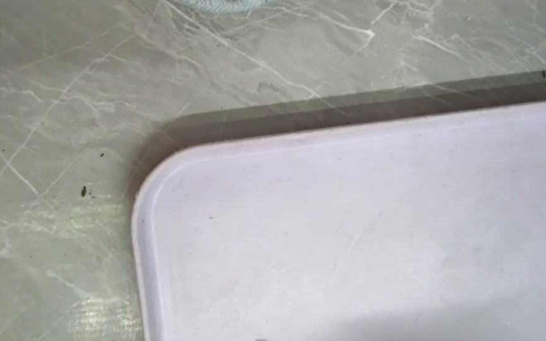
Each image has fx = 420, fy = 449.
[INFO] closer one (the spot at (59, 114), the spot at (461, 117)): the spot at (59, 114)
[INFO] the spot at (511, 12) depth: 22.0 centimeters
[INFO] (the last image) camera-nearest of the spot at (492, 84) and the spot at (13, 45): the spot at (13, 45)
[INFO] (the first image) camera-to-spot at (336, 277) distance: 22.4 centimeters
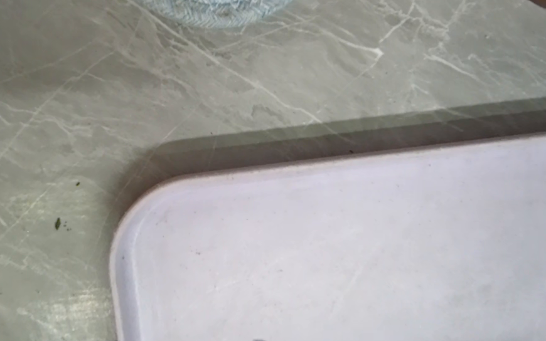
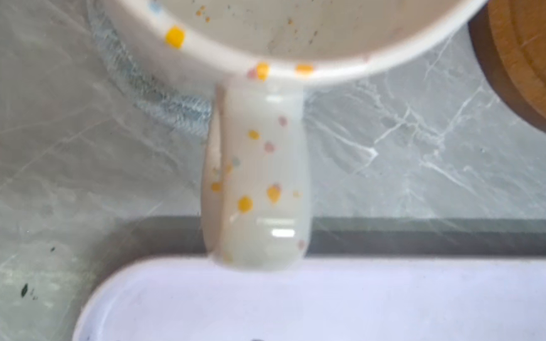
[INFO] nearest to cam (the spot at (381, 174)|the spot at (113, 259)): the spot at (113, 259)
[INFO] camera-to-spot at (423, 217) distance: 19.4 centimeters
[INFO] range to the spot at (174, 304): 16.6 centimeters
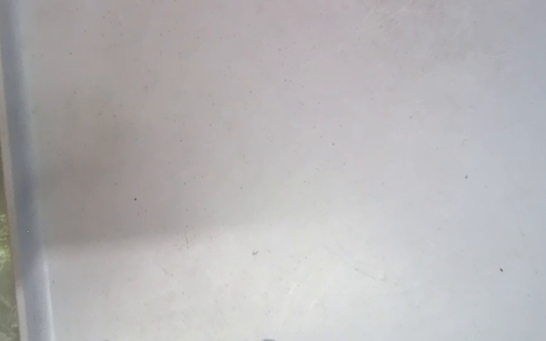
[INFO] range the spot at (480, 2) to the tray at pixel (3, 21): 19.6 centimeters
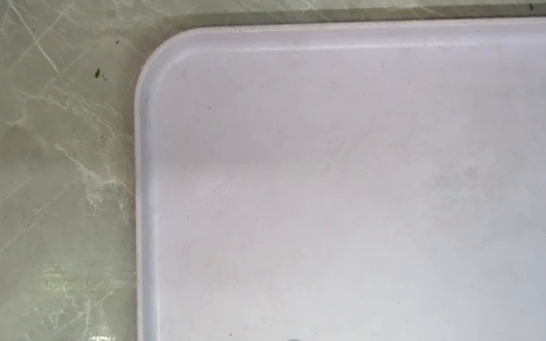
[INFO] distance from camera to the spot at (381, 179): 22.9 centimeters
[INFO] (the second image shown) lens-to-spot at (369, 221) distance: 19.9 centimeters
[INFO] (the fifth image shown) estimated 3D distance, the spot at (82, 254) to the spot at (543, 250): 23.1 centimeters
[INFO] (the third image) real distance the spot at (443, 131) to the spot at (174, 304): 12.9 centimeters
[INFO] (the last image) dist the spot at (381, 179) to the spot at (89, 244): 15.2 centimeters
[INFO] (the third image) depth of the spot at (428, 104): 19.1 centimeters
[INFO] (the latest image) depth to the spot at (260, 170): 21.7 centimeters
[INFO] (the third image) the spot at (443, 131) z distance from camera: 19.4 centimeters
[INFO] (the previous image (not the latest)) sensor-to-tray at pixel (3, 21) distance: 13.2 centimeters
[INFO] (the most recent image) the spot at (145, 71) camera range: 19.2 centimeters
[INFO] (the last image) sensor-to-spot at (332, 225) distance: 22.6 centimeters
